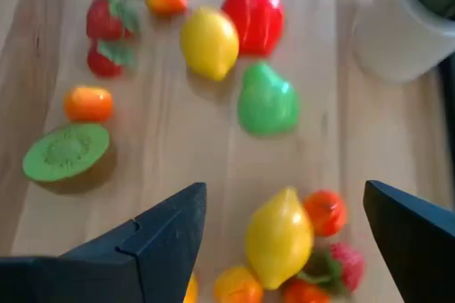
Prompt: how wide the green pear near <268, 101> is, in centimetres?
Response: Approximately 4.7 centimetres.

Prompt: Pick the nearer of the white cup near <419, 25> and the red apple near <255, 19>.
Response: The white cup.

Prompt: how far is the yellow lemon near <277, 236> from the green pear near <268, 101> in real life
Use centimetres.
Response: Approximately 9.7 centimetres.

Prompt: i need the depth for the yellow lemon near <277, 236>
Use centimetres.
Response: Approximately 17.7 centimetres.

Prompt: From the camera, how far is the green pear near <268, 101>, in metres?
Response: Approximately 0.218 metres.

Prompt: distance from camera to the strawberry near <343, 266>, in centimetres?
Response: Approximately 18.4 centimetres.

